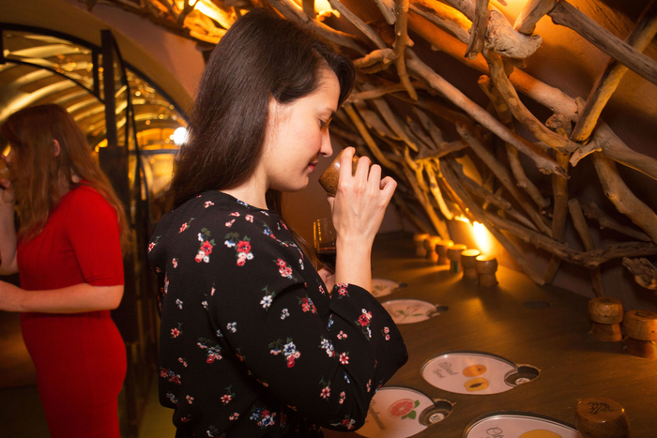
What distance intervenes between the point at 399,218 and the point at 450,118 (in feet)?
5.46

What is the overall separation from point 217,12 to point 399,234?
189cm

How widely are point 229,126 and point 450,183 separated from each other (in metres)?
1.53

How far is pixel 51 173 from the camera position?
1264 millimetres

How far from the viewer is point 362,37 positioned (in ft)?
5.30

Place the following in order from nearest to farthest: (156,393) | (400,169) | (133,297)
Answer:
1. (133,297)
2. (400,169)
3. (156,393)

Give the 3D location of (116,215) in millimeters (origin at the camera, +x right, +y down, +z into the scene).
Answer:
(-647, -12, 1316)

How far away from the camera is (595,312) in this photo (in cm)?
127

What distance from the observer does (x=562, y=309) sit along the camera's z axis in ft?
5.16

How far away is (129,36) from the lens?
260 cm

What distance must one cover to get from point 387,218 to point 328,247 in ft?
7.15

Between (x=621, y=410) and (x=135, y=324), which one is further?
(x=135, y=324)

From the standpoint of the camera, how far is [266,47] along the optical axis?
2.12 feet

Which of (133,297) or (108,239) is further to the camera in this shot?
(133,297)

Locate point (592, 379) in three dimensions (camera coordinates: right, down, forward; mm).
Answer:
(649, 394, 1093)

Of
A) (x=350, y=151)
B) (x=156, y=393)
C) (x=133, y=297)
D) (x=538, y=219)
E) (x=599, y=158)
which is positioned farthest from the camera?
(x=156, y=393)

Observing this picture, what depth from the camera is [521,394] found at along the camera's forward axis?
107 cm

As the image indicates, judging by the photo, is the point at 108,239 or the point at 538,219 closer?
the point at 108,239

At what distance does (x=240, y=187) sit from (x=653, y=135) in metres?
1.00

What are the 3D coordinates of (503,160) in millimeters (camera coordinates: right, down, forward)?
(692, -231, 1751)

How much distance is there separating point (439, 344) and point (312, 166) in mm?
896

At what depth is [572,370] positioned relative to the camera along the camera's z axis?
1.15 meters

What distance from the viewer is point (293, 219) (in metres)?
2.90
